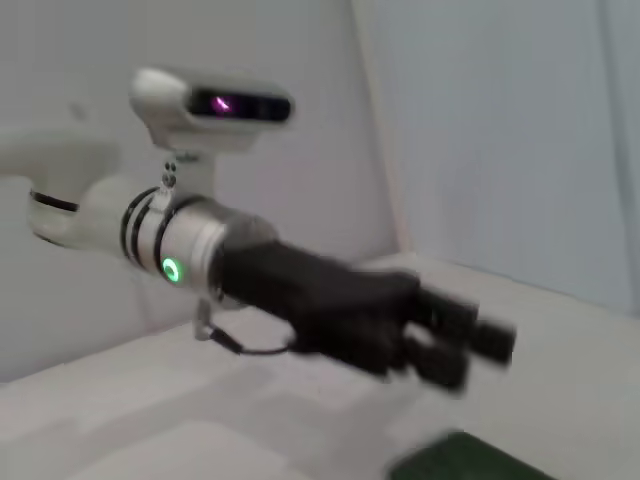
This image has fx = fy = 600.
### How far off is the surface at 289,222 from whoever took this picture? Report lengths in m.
0.808 m.

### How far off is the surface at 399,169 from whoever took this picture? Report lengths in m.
0.823 m.

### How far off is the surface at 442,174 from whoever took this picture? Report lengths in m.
0.745 m.

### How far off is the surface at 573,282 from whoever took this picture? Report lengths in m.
0.609 m.

